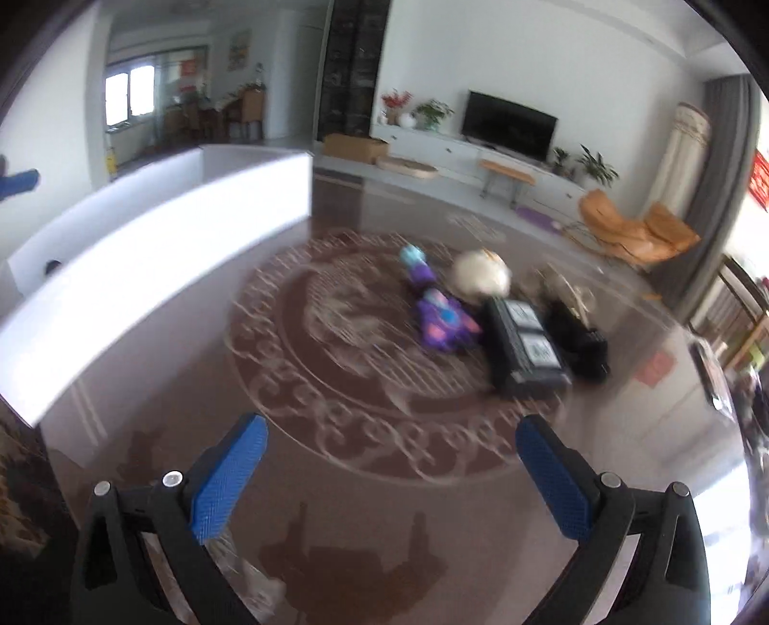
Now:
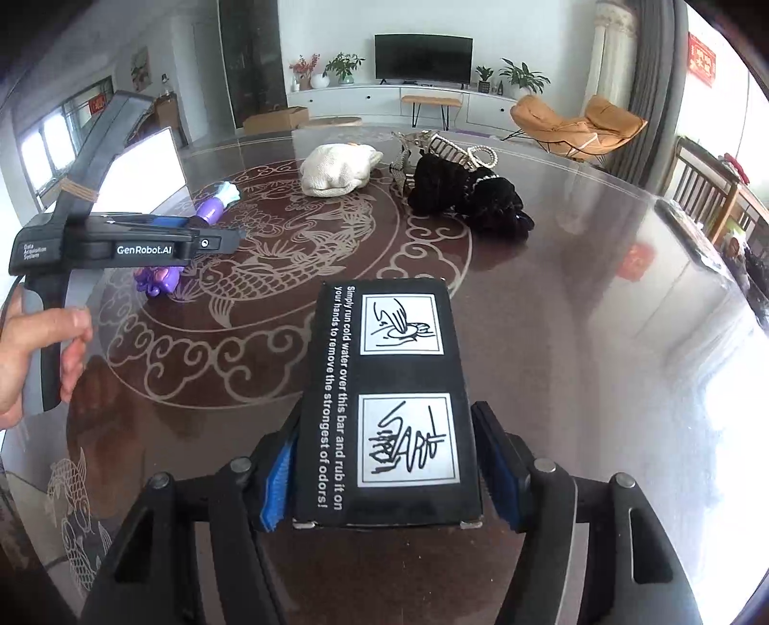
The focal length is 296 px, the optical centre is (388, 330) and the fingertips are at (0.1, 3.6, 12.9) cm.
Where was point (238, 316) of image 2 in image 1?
[416, 406]
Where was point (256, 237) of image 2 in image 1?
[414, 326]
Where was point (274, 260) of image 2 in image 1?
[436, 359]
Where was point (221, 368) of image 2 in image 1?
[406, 449]
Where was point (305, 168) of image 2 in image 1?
[460, 273]
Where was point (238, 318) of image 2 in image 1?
[416, 408]
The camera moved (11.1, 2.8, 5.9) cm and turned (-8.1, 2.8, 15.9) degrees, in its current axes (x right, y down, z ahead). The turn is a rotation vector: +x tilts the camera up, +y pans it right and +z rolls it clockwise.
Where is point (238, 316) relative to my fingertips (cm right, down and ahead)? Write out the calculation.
Match in image 1: (416, 406)
Lens distortion: too large to triangulate
Depth by eye ~ 16.3 cm
Right of the camera ~ -9.1 cm
Down from the camera ~ -0.8 cm
From the fingertips = (right, down, depth) - fingertips = (-9.1, -0.8, 16.3) - (0.1, 3.6, 12.9) = (-9.2, -4.4, 3.4) cm
Is that point where the fingertips would close? no
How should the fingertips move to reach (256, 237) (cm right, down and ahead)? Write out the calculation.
Match in image 1: (414, 326)
Lens distortion: too large to triangulate
Depth by eye ~ 21.5 cm
Right of the camera ~ -10.7 cm
Down from the camera ~ -7.6 cm
From the fingertips = (right, down, depth) - fingertips = (-10.7, -7.6, 21.5) - (0.1, 3.6, 12.9) = (-10.8, -11.2, 8.6) cm
Is that point where the fingertips would close? no
